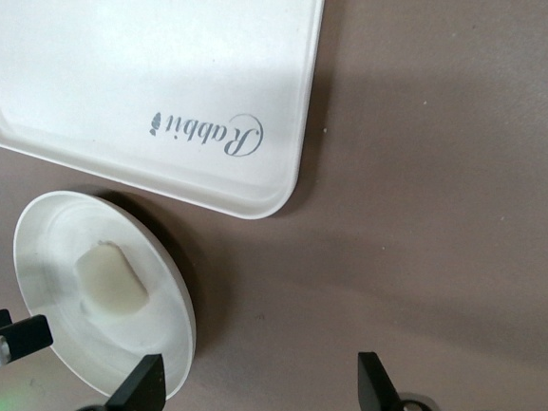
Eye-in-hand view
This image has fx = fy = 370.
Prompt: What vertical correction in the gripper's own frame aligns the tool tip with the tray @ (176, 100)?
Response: up by 14cm

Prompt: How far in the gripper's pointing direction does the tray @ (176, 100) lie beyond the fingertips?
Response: 10cm

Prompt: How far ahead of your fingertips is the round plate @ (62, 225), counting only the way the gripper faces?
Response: 16cm

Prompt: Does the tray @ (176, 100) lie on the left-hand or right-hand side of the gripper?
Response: left

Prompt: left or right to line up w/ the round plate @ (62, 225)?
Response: left

